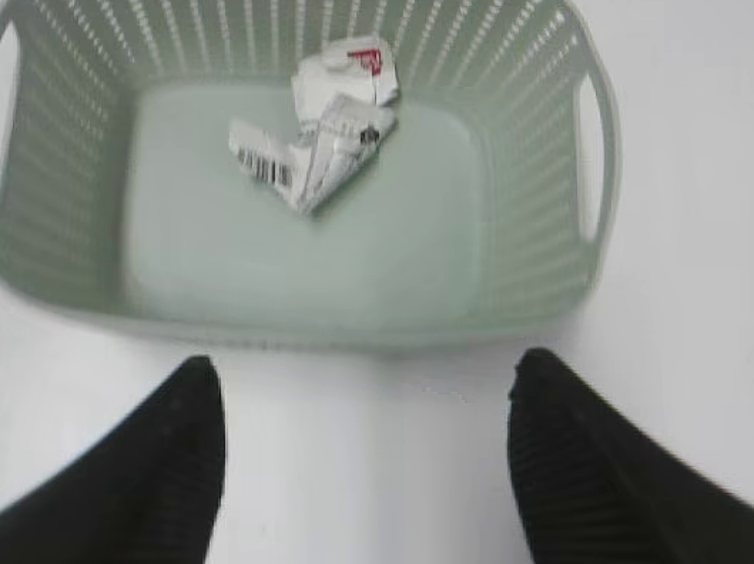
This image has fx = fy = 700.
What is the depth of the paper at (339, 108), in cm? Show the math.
Real size ≈ 7.8 cm
Endpoints: (257, 180), (394, 62)
Apparent size = √((394 - 257)² + (180 - 62)²) = 181 px
Depth = focal length × real size / apparent size = 700 × 7.8 / 181 = 30.2 cm
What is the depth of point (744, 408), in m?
0.32
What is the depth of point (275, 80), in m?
0.31
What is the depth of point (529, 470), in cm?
11.0
